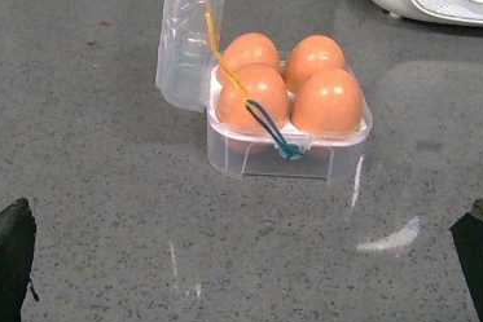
- fingertip-to-egg at pixel <330, 98> lateral offset: right: 6.8 centimetres
- the egg at pixel <330, 98> offset from the fingertips along pointing direction: 18.6 centimetres
